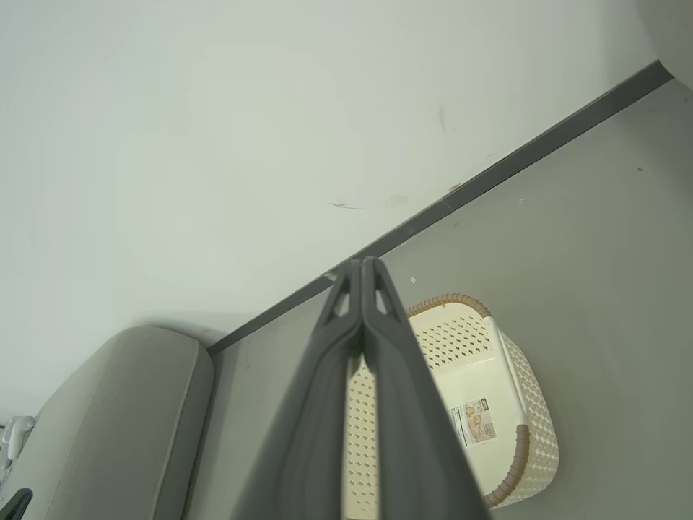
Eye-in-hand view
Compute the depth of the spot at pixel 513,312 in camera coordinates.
Looks like 51.6 cm.
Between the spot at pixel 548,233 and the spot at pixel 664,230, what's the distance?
Approximately 13.9 cm.
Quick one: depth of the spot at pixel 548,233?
About 53.2 cm.
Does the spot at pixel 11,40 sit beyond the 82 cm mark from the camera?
No
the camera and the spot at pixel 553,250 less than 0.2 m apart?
No
